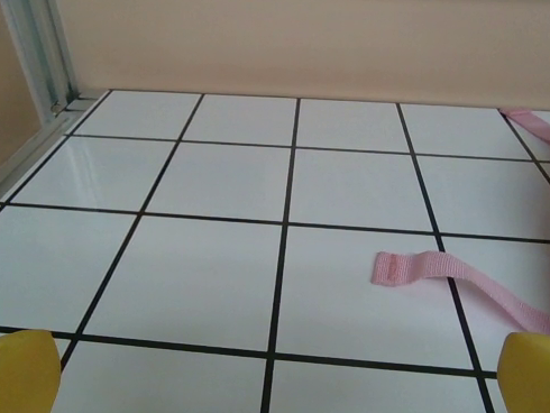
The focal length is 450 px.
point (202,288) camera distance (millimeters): 253
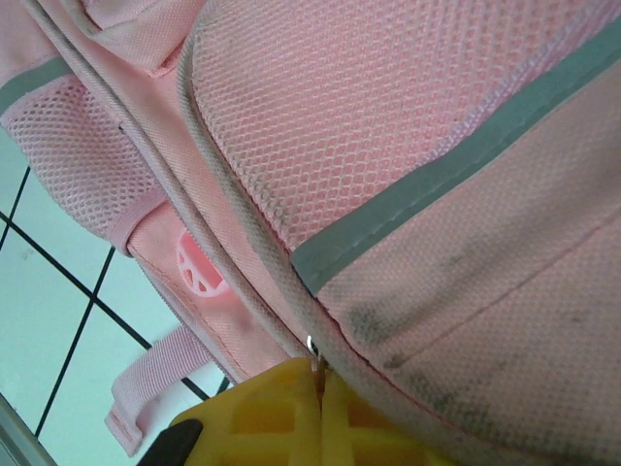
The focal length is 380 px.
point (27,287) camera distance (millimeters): 246
